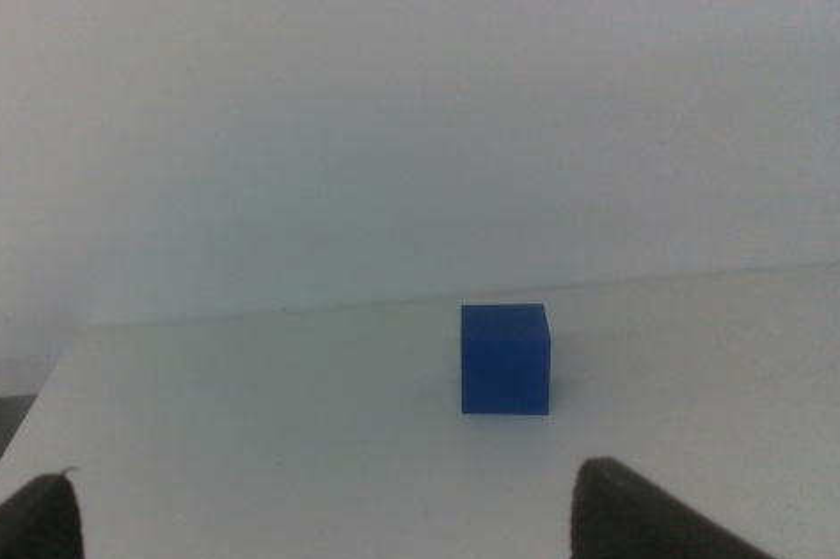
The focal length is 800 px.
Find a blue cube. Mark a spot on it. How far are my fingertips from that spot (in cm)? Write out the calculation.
Where the fingertips would meet: at (334, 516), depth ≈ 11.9 cm
Blue cube: at (508, 357), depth ≈ 46.9 cm
Ahead = object depth - fingertip depth = 46.9 - 11.9 = 35.0 cm
Right of the fingertips ≈ 11.3 cm
Down from the fingertips ≈ -0.9 cm
Total distance = √(ahead² + right² + down²) = √(35.0² + 11.3² + (-0.9)²) = 36.8 cm
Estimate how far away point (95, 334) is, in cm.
66.8
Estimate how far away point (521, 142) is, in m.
0.605
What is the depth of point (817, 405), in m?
0.462
